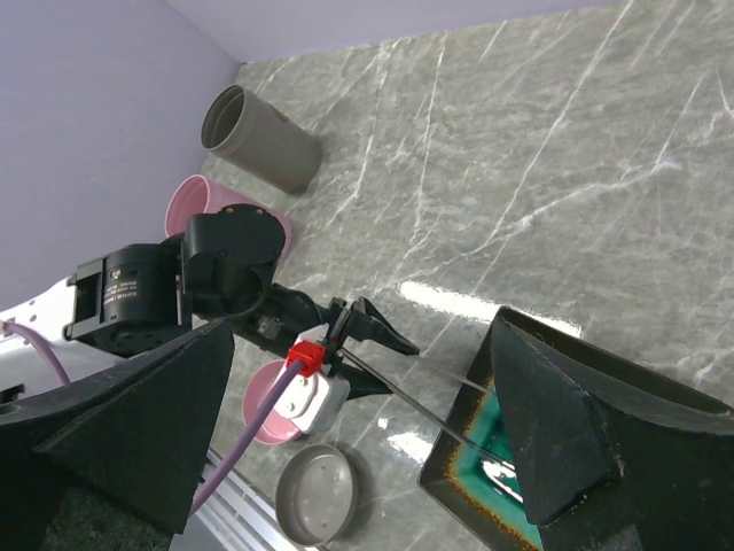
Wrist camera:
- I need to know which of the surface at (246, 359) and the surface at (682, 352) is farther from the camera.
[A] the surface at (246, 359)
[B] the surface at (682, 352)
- A
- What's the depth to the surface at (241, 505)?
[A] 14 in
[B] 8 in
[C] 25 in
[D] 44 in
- C
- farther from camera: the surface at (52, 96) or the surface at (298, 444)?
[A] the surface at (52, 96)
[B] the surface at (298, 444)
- A
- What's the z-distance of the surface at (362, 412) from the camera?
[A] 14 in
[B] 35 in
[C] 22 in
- C
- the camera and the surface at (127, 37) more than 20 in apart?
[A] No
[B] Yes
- B
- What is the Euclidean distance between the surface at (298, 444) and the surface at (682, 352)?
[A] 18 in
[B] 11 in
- A
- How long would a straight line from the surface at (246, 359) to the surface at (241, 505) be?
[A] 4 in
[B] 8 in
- B
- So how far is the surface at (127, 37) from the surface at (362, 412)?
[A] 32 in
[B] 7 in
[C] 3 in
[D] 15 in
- A
